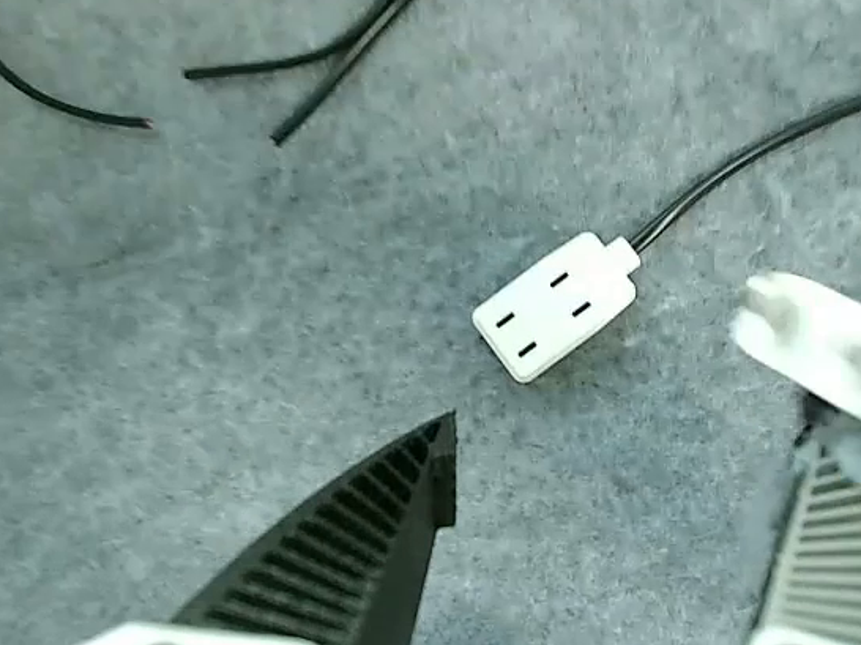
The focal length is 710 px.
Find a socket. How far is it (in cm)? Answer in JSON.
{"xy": [554, 305], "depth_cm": 22.9}
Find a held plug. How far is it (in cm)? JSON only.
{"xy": [834, 349], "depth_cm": 10.3}
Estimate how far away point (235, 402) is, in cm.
26.3
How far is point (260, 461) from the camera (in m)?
0.26
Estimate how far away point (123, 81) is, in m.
0.26
